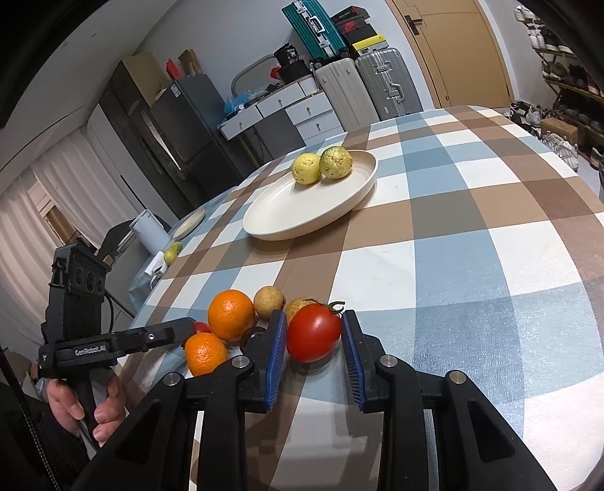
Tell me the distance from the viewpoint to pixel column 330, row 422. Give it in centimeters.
The distance from the camera to pixel column 330, row 422 is 10 centimeters.

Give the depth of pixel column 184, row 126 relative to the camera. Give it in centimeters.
Pixel column 184, row 126 lies at roughly 156 centimeters from the camera.

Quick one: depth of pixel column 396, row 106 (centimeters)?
Pixel column 396, row 106 is at a depth of 122 centimeters.

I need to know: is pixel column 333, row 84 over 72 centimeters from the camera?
Yes

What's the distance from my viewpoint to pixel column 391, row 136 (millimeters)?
Pixel column 391, row 136 sits 340 millimeters from the camera.

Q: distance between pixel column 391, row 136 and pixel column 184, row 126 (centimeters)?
The actual distance between pixel column 391, row 136 and pixel column 184, row 126 is close to 202 centimeters.

